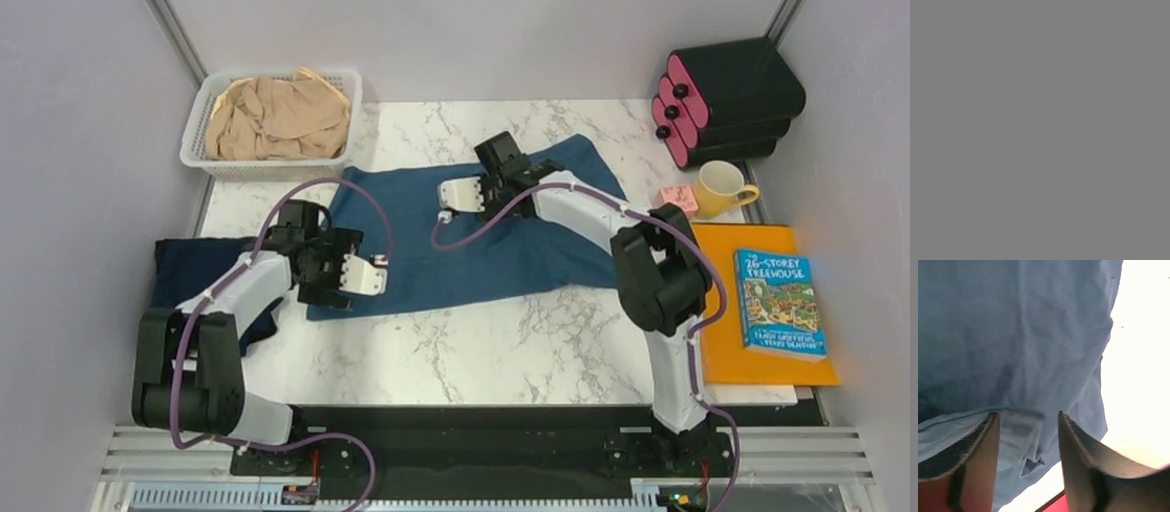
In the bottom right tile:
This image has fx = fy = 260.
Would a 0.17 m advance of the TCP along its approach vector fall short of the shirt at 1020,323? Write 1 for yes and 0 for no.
0

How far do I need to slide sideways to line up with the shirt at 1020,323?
Left 0.006 m.

